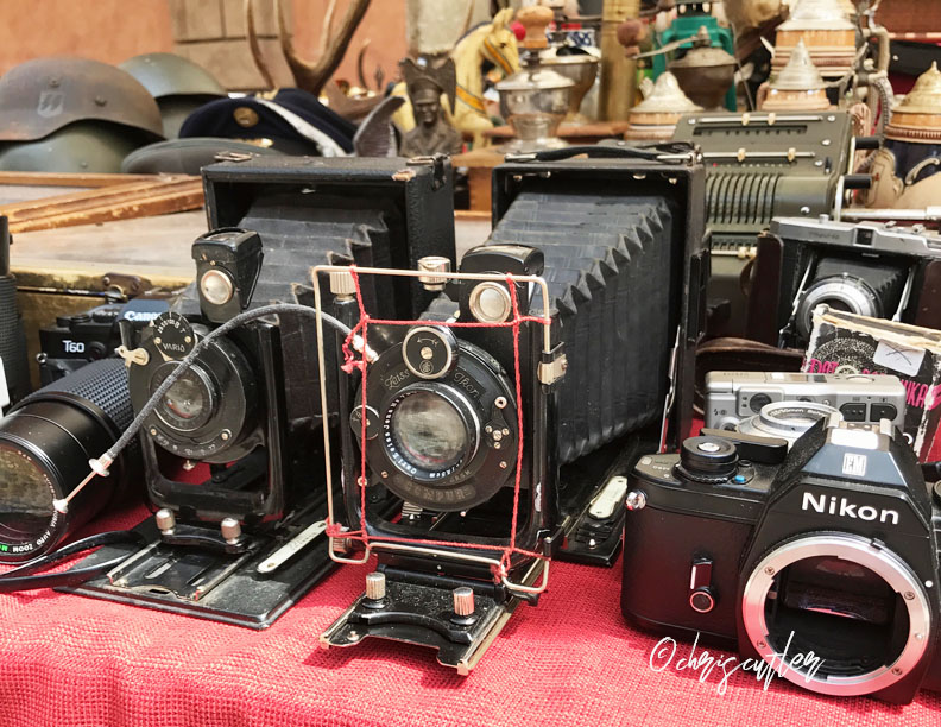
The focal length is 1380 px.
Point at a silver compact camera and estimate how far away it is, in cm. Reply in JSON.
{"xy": [802, 387], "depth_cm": 68.9}
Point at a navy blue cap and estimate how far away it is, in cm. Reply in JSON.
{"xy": [276, 122], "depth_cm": 170.8}
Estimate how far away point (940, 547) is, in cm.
56.8
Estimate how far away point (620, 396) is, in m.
0.761
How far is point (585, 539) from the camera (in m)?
0.708
